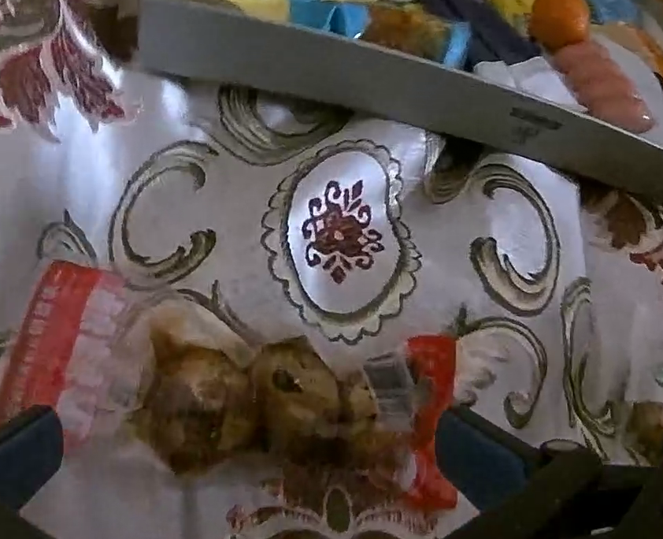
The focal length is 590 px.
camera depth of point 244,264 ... 7.6in
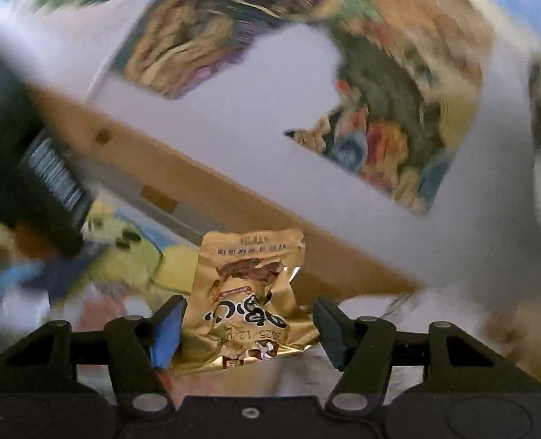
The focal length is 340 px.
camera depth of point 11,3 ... 17.0in
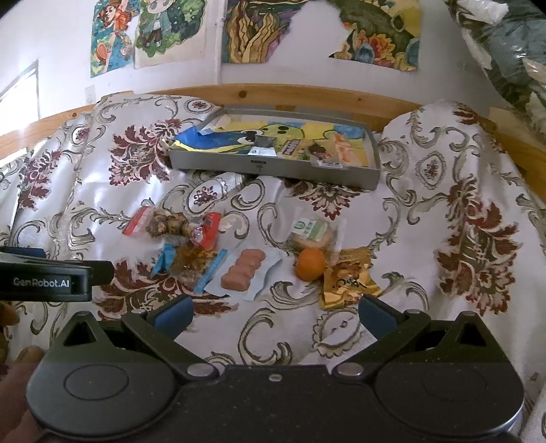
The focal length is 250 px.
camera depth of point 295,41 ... 20.5in
